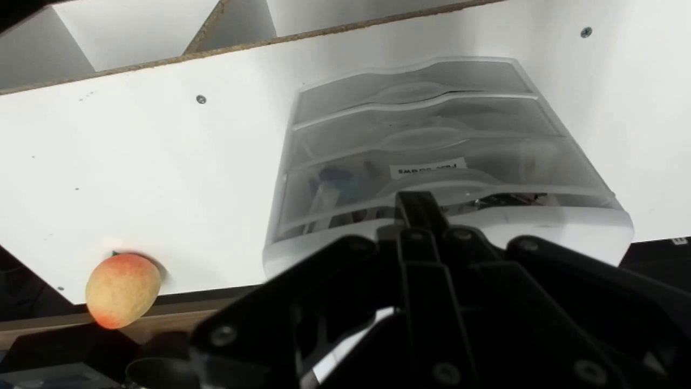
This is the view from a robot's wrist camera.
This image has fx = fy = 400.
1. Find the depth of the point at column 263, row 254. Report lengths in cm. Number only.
20.2
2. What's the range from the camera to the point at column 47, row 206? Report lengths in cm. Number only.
41.2
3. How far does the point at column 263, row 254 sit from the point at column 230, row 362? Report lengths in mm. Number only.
125
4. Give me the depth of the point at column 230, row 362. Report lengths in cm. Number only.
7.9
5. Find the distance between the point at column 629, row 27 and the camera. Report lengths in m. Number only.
0.287
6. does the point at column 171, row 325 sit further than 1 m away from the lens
no
